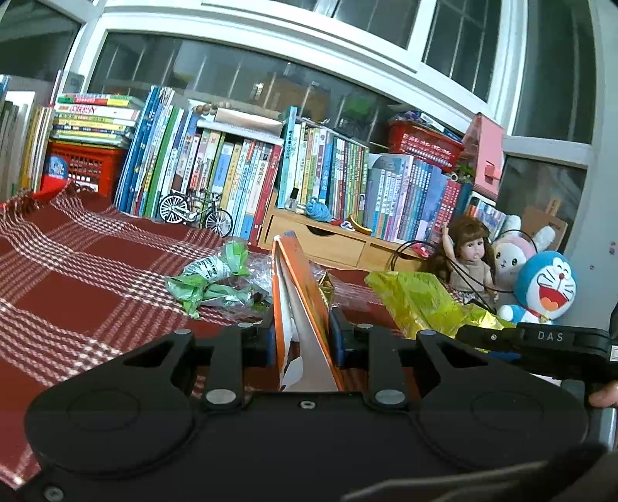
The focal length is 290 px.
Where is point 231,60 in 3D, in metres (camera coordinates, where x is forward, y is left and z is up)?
(0.768, 0.240, 0.585)

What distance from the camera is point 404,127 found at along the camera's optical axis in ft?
2.31

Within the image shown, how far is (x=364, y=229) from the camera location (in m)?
0.71

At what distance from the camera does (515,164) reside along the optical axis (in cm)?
80.7

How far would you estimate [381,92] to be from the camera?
0.78 metres

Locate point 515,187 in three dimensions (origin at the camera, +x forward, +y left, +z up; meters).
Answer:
(0.806, -0.733, 0.198)

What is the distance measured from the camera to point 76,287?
0.852 ft

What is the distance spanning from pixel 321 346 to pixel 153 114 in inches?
24.58

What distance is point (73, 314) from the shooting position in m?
0.22

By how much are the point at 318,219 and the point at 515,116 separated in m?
0.87

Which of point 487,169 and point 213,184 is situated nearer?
point 213,184

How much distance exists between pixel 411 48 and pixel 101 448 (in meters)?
1.00

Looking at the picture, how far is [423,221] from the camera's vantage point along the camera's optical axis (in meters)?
0.76

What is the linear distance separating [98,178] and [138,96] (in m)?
0.43

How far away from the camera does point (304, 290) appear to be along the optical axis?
12.0 centimetres

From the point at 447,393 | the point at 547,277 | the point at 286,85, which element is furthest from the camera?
the point at 286,85

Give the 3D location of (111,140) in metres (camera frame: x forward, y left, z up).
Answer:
(0.493, 0.425, 0.224)

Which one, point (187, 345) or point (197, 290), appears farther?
point (197, 290)

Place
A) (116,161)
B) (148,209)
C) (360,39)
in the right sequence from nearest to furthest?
(116,161), (148,209), (360,39)

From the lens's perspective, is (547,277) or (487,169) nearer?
(547,277)

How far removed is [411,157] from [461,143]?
195mm

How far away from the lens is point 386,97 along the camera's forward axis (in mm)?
827

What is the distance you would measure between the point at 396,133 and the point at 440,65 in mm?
365
